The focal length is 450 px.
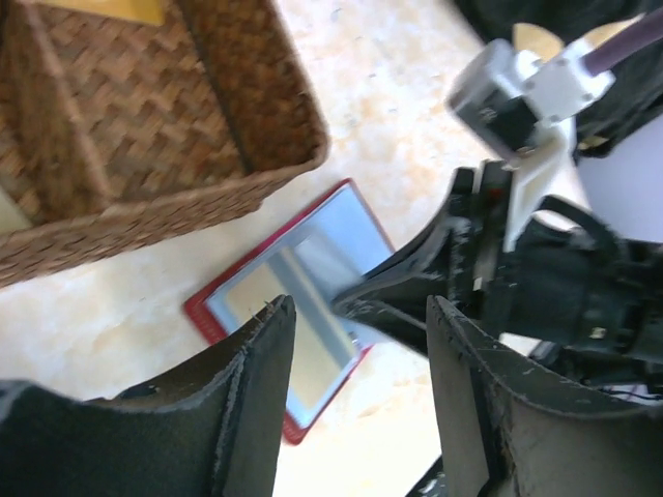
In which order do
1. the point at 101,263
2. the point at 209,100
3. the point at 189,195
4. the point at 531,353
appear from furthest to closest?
the point at 531,353
the point at 209,100
the point at 101,263
the point at 189,195

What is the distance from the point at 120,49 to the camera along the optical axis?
251 mm

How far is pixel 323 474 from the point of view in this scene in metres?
0.269

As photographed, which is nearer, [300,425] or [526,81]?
[526,81]

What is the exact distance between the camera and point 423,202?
15.52 inches

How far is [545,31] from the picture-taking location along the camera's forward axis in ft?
1.660

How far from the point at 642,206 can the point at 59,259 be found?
2.589 feet

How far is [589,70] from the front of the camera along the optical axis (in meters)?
0.131

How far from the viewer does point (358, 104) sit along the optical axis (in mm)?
370

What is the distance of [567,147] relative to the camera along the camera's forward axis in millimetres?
158

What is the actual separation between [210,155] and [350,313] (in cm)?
12.6

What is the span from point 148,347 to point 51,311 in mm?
45

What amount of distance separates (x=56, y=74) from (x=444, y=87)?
394 mm

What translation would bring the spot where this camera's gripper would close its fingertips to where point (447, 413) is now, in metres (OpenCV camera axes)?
(0.019, 0.021, -0.040)

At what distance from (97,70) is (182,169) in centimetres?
6.4

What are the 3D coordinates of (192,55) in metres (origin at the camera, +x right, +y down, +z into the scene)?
(-0.085, -0.118, 0.277)

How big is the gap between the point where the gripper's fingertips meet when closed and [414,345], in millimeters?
123

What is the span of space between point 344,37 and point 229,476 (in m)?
0.374

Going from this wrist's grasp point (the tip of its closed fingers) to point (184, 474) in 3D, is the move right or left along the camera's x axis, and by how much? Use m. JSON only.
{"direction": "left", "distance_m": 0.028}

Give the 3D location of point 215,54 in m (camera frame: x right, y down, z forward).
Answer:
(-0.068, -0.115, 0.268)

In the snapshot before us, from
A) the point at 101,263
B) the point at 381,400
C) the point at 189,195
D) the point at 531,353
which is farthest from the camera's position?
the point at 531,353

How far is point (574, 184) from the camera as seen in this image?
646mm

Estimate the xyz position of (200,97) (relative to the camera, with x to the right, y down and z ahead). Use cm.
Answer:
(-7.8, -9.1, 27.4)

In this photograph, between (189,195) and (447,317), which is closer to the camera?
(447,317)

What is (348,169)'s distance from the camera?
344 millimetres

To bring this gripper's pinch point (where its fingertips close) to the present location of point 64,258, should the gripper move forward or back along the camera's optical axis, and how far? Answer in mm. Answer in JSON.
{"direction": "forward", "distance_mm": 34}

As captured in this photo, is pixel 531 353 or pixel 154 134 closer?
pixel 154 134
